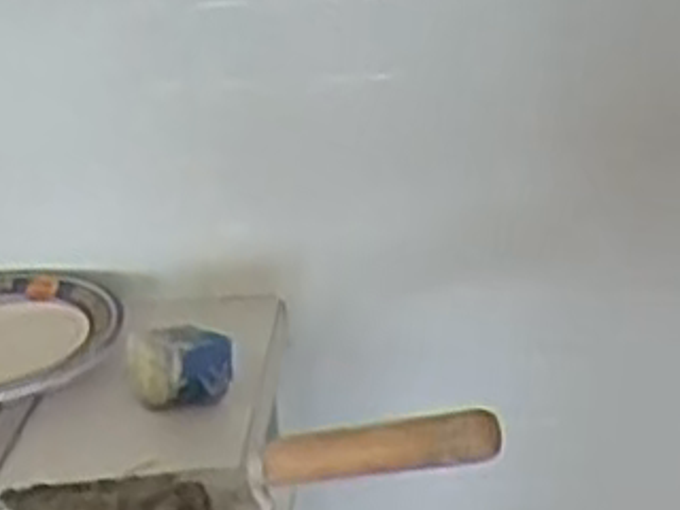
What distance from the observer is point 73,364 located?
44.75 inches

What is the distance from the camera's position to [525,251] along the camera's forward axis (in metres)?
1.272

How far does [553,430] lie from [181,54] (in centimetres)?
59.9

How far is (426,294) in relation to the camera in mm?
1342

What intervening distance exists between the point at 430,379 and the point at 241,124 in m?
0.386

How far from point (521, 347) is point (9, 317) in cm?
53.5

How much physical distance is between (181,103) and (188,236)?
18.9 centimetres

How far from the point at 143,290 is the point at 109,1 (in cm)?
29.1

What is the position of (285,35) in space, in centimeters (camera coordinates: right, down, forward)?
(-4.8, -19.4, 111.7)

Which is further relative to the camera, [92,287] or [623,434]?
[623,434]

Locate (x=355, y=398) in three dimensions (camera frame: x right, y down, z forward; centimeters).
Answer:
(1.9, 16.3, 145.1)

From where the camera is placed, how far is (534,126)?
4.147 ft

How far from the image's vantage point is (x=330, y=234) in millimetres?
1300

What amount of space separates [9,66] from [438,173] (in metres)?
0.462

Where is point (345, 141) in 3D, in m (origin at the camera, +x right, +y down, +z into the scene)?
(0.005, -0.107, 1.195)

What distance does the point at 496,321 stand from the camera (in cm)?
135.6

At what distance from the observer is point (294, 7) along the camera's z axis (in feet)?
3.597

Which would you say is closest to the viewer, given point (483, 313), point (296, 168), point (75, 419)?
point (75, 419)

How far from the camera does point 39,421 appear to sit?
110.8 cm

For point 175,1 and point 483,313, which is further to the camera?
point 483,313

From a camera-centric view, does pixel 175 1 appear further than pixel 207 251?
No

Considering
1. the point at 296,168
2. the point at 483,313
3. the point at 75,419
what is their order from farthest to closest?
the point at 483,313
the point at 296,168
the point at 75,419

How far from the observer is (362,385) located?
1.438 meters
